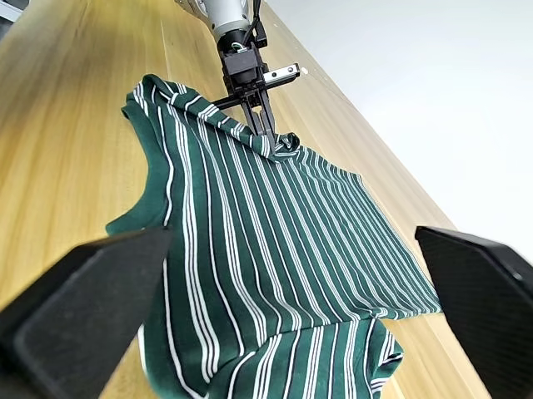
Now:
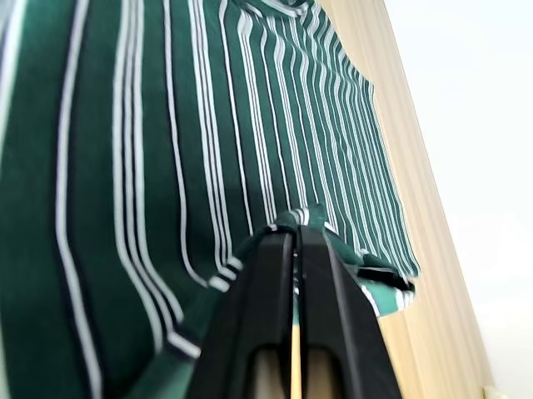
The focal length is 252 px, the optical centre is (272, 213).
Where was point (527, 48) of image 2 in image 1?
[472, 95]
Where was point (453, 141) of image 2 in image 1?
[446, 181]
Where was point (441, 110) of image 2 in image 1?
[424, 161]
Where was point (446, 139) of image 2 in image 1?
[439, 181]
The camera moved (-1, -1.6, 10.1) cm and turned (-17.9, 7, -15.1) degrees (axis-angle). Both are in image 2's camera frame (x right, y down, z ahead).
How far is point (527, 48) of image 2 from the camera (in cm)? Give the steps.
In image 1: (472, 95)
Lens distortion: too large to triangulate
Depth ~ 52.6 cm
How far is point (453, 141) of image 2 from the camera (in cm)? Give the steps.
In image 1: (446, 181)
Lens distortion: small
Corrected for the turn = (446, 181) rotated by (17.9, -7, 15.1) degrees = (425, 146)
Shift in x = 425 - 453 = -28 px
Pixels from centre = 425 - 272 = 153 px
Depth = (focal length * move right - pixels from centre * move ahead) / shift = (252 * (-1) - 153 * 10.1) / (-28) = (-252 - 1545.3) / (-28) = -1797.3 / (-28) = 64.2 cm
